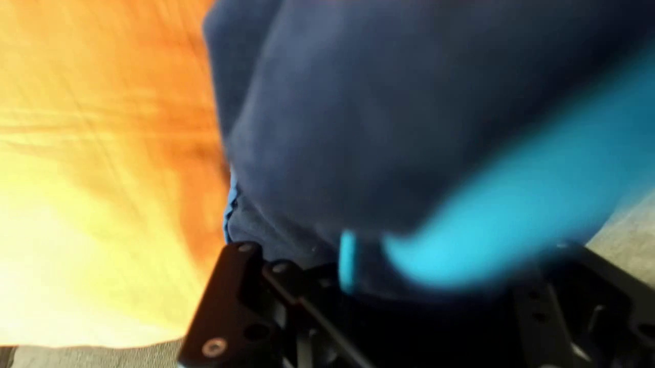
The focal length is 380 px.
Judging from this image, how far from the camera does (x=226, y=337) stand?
8.8 centimetres

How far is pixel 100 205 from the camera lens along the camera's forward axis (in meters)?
0.259

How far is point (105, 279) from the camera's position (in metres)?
0.303

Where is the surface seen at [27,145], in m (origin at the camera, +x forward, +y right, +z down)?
(0.235, -0.189, -0.026)

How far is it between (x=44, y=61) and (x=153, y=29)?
63 millimetres

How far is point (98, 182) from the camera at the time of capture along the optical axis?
249 millimetres

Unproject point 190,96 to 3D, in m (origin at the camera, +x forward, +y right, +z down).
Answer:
(0.239, -0.089, -0.057)

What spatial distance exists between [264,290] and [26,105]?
21.2 cm

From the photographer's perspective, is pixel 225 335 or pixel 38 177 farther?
pixel 38 177

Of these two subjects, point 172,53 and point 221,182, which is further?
point 221,182

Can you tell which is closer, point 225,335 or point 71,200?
point 225,335

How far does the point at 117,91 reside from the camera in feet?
0.742

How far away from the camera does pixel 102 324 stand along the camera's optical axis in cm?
34.4

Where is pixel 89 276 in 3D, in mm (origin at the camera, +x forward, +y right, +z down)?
(299, -191, 72)

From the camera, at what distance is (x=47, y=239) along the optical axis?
10.79 inches

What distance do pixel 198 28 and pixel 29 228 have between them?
18.9 cm

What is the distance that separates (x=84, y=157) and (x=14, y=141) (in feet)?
0.134

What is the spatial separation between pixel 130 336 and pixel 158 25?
0.970ft

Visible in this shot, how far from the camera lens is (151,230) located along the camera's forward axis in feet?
0.901

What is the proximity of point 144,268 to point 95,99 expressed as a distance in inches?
5.43

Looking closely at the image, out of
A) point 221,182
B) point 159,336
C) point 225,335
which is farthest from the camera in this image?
point 159,336

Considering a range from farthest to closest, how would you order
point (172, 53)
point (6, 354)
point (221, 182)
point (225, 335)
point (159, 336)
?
point (6, 354) → point (159, 336) → point (221, 182) → point (172, 53) → point (225, 335)

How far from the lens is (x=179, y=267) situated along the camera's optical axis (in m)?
0.300
